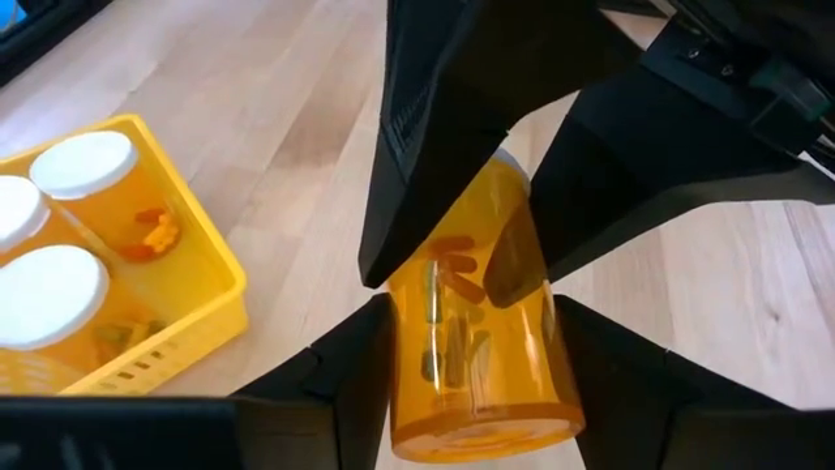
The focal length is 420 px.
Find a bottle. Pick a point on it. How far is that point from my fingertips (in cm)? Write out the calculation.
Where the fingertips would meet: pixel (460, 313), depth ~ 11.0 cm
Bottle: pixel (476, 342), depth ~ 8.3 cm
Ahead = object depth - fingertip depth = 8.3 - 11.0 = -2.7 cm
Right of the fingertips ~ 0.1 cm
Down from the fingertips ~ 0.1 cm
Straight-line distance = sqrt(ahead**2 + right**2 + down**2) = sqrt((-2.7)**2 + 0.1**2 + 0.1**2) = 2.7 cm
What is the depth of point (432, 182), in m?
0.080
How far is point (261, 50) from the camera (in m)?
0.387
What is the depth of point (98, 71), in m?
0.358
